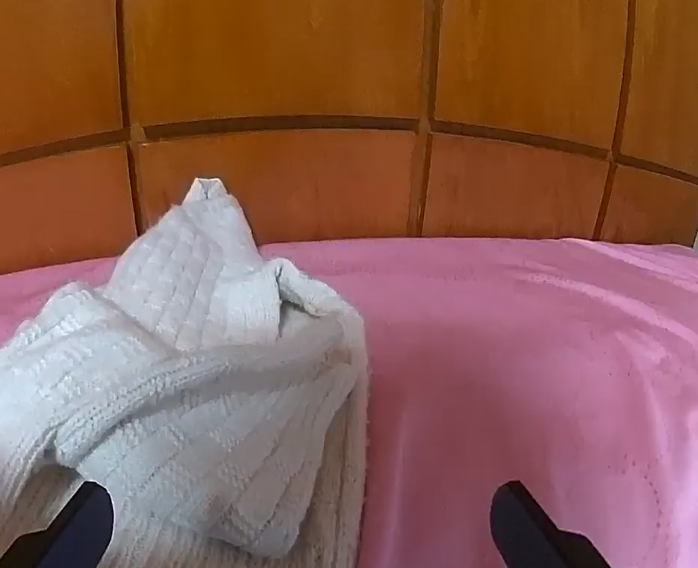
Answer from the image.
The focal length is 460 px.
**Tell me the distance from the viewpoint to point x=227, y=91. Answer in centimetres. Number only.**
50.9

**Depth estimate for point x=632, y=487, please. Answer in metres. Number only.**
0.254

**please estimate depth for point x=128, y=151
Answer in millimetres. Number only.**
506

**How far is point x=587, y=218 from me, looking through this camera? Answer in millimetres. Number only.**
766

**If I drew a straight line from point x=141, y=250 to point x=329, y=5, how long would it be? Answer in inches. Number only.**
14.5

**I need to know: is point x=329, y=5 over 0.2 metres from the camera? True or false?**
true

